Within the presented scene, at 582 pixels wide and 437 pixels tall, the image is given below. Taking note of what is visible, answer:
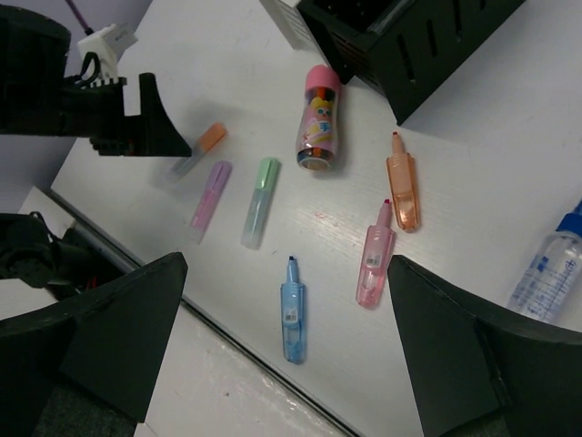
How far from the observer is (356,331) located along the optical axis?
0.36 m

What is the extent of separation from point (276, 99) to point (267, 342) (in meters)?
0.32

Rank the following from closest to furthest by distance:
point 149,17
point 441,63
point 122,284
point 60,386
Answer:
point 60,386 < point 122,284 < point 441,63 < point 149,17

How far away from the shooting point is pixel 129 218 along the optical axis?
575 mm

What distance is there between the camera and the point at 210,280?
1.523 feet

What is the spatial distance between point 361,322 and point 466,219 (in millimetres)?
144

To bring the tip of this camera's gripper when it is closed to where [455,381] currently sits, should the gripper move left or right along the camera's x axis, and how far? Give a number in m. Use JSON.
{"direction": "right", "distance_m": 0.044}

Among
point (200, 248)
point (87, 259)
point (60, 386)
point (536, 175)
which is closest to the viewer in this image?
point (60, 386)

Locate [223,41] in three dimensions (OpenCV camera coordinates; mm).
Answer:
(-126, -290, 590)

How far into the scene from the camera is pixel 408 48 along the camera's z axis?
31.9 cm

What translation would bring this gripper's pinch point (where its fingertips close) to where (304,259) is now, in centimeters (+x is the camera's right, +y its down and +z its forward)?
(1.2, 3.1, 26.1)

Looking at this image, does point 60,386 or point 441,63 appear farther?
point 441,63

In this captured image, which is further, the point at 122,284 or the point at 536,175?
the point at 536,175

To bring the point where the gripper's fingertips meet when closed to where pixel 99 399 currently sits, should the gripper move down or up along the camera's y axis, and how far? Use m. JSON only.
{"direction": "down", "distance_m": 0.026}

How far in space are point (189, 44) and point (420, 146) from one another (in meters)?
0.47

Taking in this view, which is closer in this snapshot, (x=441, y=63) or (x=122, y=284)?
(x=122, y=284)

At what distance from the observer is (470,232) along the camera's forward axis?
1.107 ft

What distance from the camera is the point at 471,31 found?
1.169 ft

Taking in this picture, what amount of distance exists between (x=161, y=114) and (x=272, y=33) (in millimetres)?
221

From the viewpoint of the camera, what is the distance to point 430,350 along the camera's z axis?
0.333 feet

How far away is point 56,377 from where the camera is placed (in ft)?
0.24

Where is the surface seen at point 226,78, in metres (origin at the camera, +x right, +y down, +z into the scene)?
(-0.113, -0.216, 0.560)

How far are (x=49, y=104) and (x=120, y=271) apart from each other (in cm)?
26.8

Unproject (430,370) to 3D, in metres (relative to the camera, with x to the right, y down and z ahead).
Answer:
(0.038, 0.044, 0.102)

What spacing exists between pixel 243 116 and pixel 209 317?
0.28m

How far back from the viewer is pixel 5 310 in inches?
26.16

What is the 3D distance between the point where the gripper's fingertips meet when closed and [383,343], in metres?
0.24
